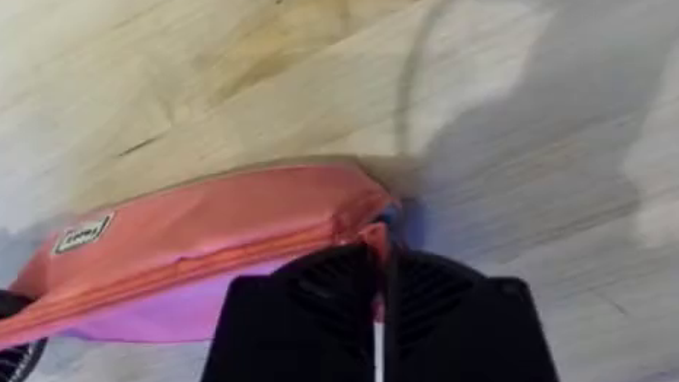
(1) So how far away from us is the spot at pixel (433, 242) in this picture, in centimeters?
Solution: approximately 28.6 cm
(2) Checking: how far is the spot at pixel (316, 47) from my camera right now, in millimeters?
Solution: approximately 287 mm
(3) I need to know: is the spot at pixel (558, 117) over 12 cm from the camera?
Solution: yep
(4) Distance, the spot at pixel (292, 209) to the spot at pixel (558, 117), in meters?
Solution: approximately 0.138 m
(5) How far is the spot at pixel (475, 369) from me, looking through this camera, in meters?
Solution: approximately 0.113 m
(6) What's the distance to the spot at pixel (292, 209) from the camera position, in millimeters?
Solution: approximately 232 mm
